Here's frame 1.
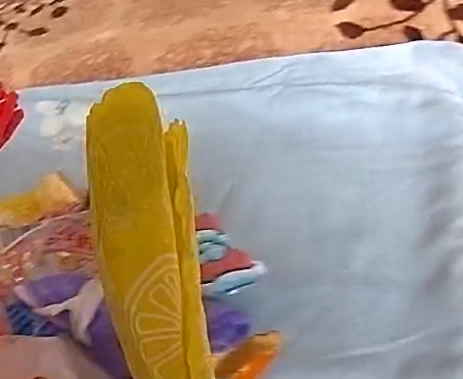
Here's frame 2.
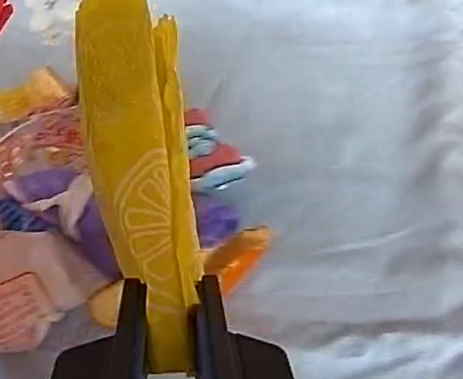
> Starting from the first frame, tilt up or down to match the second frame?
down
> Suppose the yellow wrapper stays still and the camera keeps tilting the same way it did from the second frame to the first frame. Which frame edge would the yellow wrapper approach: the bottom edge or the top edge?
the bottom edge
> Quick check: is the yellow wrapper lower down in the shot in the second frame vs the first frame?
no
